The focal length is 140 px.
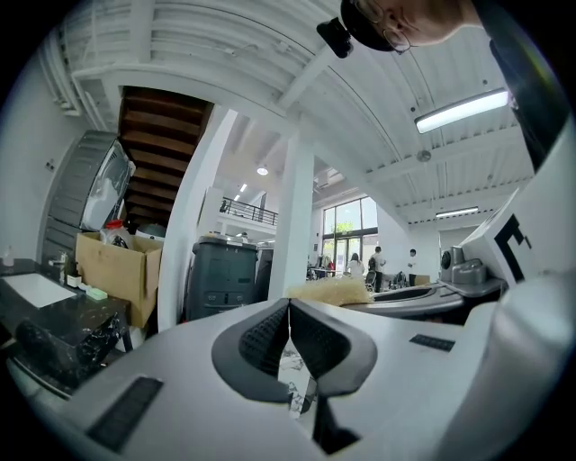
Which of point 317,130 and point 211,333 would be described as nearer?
point 211,333

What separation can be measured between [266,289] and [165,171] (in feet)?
7.307

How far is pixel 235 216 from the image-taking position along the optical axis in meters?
6.119

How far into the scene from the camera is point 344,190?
6.042 meters

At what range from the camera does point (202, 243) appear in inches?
38.82

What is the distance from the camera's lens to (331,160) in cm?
176.4

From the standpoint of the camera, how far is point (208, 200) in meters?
1.943

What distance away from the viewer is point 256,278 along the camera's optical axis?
5.087ft

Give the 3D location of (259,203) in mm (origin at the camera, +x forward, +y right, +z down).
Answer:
(6345, -1308, -1353)

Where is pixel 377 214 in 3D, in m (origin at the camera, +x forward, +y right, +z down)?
(5.415, 4.044, -0.785)

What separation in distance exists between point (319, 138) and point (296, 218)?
1265 mm

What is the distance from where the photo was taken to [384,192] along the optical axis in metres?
2.706

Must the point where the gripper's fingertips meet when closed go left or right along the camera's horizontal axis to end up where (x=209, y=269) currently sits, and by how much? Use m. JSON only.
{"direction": "left", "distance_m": 0.615}

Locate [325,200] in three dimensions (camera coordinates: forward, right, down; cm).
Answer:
(682.0, 198.6, -166.0)

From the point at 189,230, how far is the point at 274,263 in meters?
0.911

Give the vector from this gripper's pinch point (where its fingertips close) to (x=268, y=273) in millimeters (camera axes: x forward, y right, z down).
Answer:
(1323, -208, 392)

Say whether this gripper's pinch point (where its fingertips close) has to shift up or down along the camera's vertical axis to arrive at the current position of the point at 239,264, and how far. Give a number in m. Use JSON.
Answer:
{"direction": "down", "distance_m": 0.219}

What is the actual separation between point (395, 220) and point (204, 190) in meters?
4.691

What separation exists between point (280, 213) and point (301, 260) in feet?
1.550

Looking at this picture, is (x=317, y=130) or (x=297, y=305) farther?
(x=317, y=130)

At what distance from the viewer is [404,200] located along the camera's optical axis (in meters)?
2.865

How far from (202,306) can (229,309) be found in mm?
226

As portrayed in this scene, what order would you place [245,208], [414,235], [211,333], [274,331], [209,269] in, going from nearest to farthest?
[211,333], [274,331], [209,269], [414,235], [245,208]

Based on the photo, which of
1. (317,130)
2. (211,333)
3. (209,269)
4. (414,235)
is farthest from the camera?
(414,235)

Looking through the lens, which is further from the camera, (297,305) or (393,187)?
(393,187)

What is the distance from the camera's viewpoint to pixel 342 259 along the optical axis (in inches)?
237.23

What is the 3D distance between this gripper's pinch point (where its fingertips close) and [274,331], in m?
0.036
